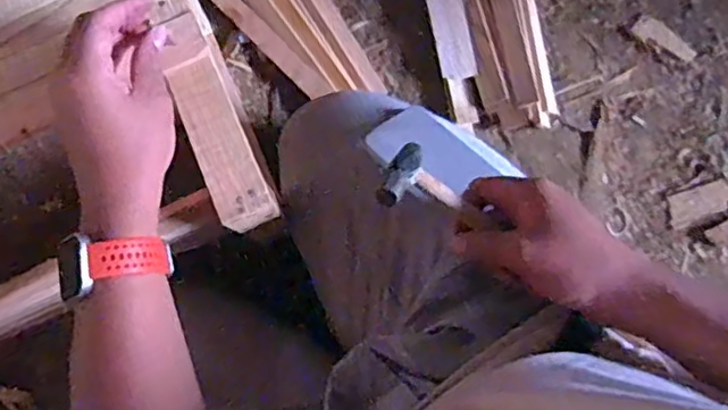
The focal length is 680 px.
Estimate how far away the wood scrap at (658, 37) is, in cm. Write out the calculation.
Edge pixels: (632, 24), (696, 56)
Actual size ~ 9.1 cm
Size in pixels = sqrt((696 - 632)**2 + (56 - 24)**2) = 72 px
Depth = focal length * actual size / size in pixels = 680 * 9.1 / 72 = 85.9 cm
